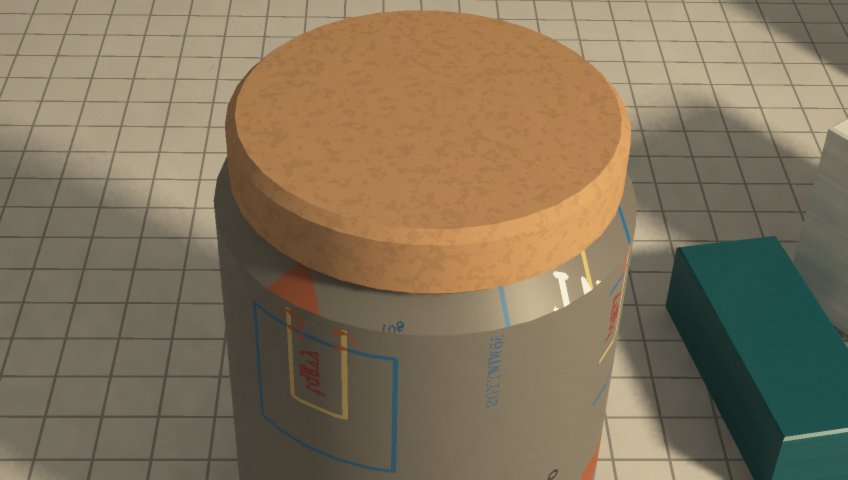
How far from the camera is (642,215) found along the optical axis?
16.81 inches

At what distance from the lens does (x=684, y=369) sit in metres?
0.37

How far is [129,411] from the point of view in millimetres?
357

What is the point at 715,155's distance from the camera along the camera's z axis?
45.3cm

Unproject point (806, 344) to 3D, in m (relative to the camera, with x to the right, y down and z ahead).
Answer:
(0.099, 0.027, 0.349)

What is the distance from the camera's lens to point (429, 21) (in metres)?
0.28

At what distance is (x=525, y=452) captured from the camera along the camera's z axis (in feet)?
0.88

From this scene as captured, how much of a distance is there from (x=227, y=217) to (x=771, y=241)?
0.597 ft

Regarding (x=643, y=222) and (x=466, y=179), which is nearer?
(x=466, y=179)

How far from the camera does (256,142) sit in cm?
24.9

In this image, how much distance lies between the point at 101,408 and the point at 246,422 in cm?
8.7

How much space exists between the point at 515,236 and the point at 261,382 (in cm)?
6.6

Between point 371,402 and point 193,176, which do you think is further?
point 193,176

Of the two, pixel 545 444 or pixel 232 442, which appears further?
pixel 232 442

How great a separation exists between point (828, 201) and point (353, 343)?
0.594 feet

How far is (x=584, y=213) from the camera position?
0.24 metres

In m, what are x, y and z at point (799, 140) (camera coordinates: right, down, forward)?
(0.129, -0.034, 0.461)
